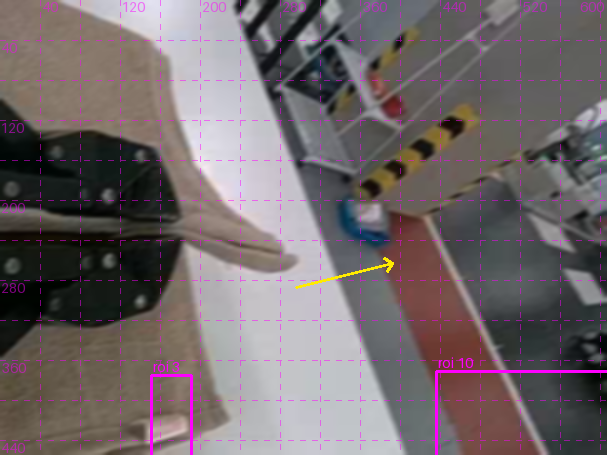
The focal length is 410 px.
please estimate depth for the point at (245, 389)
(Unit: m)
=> roughly 0.35 m
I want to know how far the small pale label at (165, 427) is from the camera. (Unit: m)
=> roughly 0.29 m
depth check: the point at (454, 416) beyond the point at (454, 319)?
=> no
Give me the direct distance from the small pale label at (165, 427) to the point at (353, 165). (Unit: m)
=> roughly 2.27 m
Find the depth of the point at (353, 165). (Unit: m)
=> roughly 2.47 m
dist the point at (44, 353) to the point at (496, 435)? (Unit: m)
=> roughly 2.46 m
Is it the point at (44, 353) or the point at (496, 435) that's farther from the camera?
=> the point at (496, 435)
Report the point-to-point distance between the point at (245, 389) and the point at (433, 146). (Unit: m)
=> roughly 2.03 m
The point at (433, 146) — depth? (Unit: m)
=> roughly 2.16 m
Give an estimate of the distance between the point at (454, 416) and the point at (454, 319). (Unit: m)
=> roughly 0.69 m
